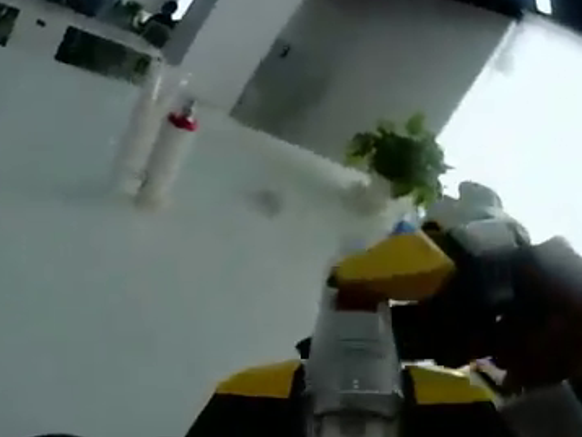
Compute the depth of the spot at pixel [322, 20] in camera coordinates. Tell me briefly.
317 cm from the camera.

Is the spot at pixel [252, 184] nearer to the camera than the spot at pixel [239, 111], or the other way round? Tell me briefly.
The spot at pixel [252, 184] is closer.

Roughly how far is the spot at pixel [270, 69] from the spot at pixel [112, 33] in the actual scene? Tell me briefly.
Close to 183 cm.

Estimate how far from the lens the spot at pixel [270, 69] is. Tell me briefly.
Depth: 349 cm.

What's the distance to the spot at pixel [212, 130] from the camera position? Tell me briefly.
Close to 99 cm.

